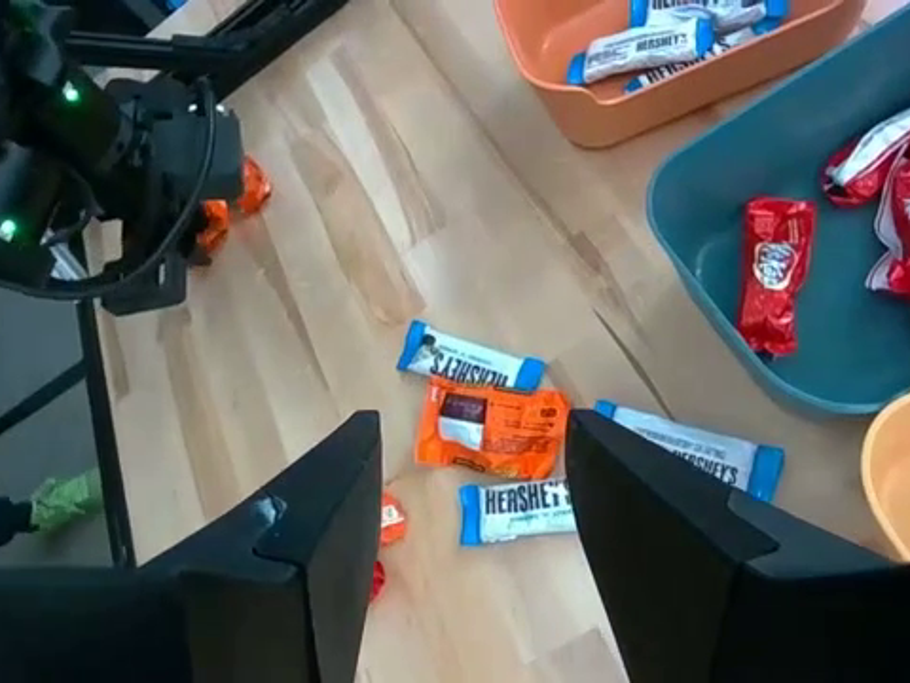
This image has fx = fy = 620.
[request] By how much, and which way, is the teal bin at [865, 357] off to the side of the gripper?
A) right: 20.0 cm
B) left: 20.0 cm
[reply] A
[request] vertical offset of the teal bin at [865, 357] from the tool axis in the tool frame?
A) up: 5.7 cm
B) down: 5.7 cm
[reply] B
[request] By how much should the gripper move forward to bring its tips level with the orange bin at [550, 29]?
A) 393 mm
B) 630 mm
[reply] A
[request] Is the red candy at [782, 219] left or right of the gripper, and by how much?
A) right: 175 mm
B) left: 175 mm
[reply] A
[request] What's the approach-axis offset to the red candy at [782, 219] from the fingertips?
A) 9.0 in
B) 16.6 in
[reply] A
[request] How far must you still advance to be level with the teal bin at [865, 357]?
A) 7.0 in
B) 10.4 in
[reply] A
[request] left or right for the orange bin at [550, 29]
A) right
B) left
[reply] A
